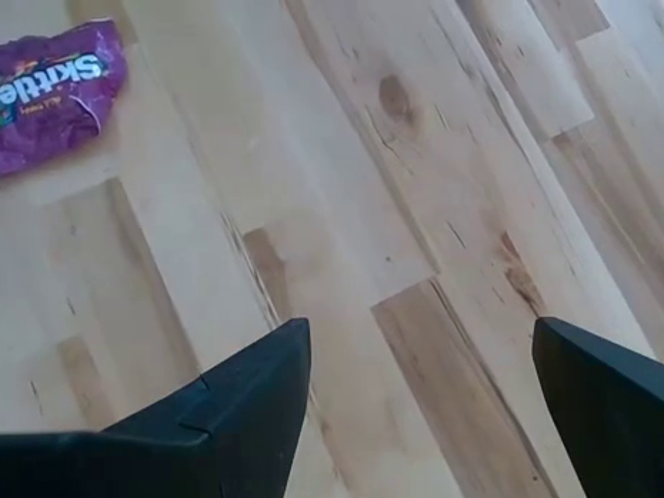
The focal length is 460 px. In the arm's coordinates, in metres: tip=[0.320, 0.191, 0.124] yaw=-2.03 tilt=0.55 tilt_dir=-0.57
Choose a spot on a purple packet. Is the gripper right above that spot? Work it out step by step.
Purple packet: at (33, 87)
Where the gripper would land: (389, 341)
Error right in the image: about -0.185 m
Error up in the image: about 0.126 m
Image right, in the arm's axes = (cos(yaw), sin(yaw)) = (cos(-2.03), sin(-2.03)) = (-0.443, -0.896)
Image up, in the arm's axes = (-sin(yaw), cos(yaw)) = (0.896, -0.443)
Move = error right * image right + error up * image up = -0.185 * (-0.443, -0.896) + 0.126 * (0.896, -0.443) = (0.195, 0.110) m
Goal = tip + move = (0.320, 0.191) + (0.195, 0.110) = (0.515, 0.301) m
Length of the move = sqrt(0.195^2 + 0.110^2) = 0.224 m
Lined up (within 0.02 m)? 0.224 >= 0.02, so no
